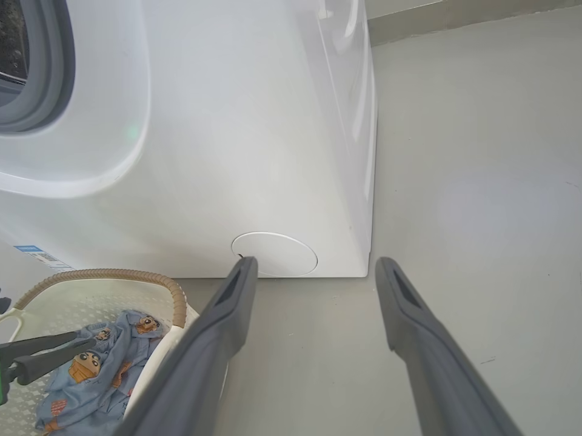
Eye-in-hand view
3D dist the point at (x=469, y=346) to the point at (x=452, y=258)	10.6 centimetres
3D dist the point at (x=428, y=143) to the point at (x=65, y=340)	58.4 centimetres
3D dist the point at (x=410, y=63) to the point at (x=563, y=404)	66.6 centimetres
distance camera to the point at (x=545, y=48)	53.1 centimetres
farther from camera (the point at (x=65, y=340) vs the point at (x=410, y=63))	the point at (x=410, y=63)
